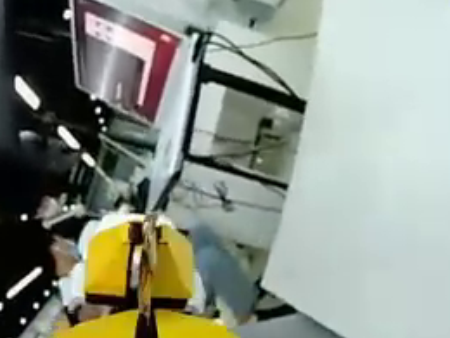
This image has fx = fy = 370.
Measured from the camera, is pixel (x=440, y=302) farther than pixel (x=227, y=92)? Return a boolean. false
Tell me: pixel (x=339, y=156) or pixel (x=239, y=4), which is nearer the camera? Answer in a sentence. It looks like pixel (x=339, y=156) is nearer.
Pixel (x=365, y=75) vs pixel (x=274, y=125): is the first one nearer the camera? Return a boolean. true
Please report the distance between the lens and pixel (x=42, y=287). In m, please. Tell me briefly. Close to 4.91m.
